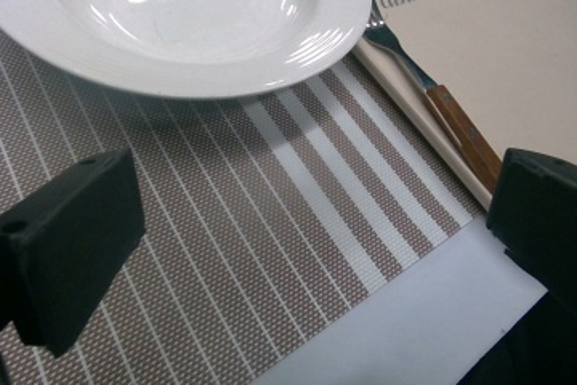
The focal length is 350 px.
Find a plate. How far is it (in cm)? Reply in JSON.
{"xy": [172, 48], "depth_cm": 19.7}
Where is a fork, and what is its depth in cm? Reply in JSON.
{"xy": [478, 156], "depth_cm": 19.9}
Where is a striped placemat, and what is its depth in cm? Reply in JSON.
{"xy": [303, 196], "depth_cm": 18.0}
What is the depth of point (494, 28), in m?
0.276
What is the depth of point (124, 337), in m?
0.136
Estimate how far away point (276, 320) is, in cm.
15.0
